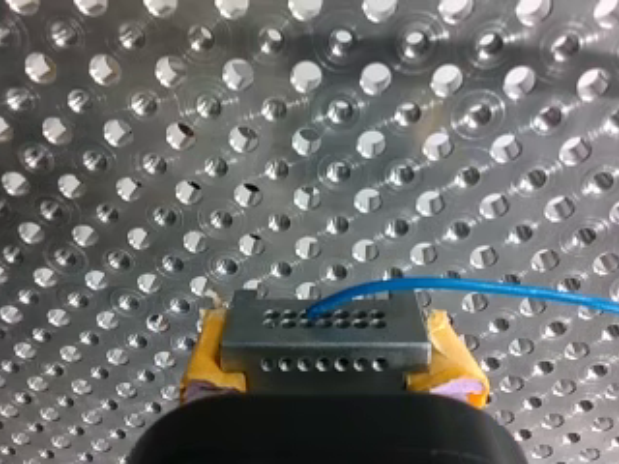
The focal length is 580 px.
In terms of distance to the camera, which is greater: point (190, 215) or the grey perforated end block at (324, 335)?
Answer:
Point (190, 215)
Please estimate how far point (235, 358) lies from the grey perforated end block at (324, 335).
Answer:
1.8 cm
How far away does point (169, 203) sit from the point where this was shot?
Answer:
19.8 cm
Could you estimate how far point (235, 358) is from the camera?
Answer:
11.5 cm
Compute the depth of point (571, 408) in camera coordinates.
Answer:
23.2 cm
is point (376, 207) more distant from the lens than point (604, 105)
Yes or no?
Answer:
Yes
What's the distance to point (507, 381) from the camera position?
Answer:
23.0 cm
